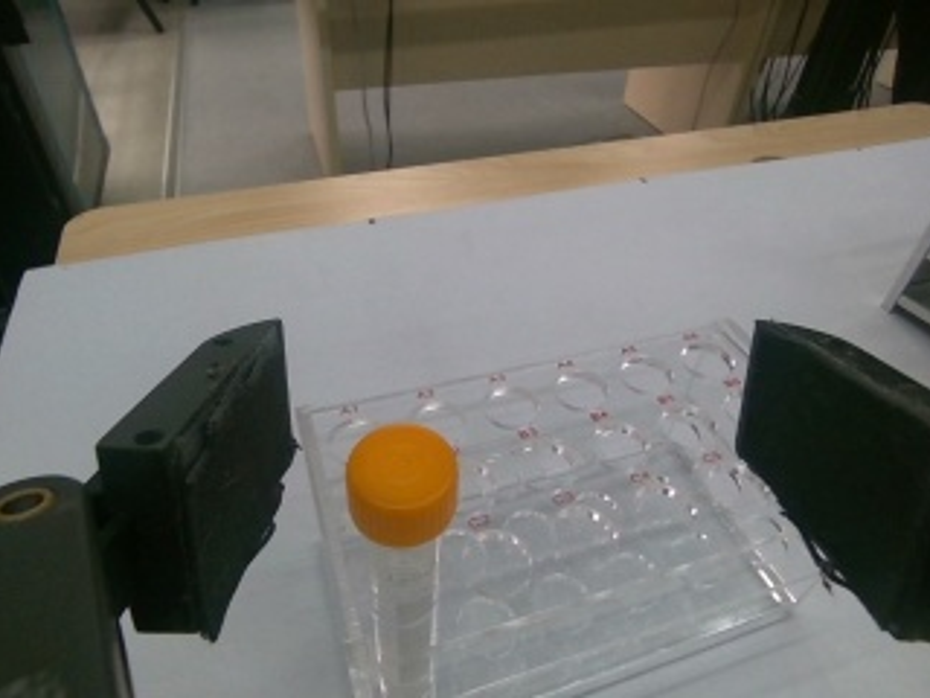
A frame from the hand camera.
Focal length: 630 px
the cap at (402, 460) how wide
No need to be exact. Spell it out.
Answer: twenty millimetres
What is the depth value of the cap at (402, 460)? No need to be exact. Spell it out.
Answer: one hundred fifteen millimetres
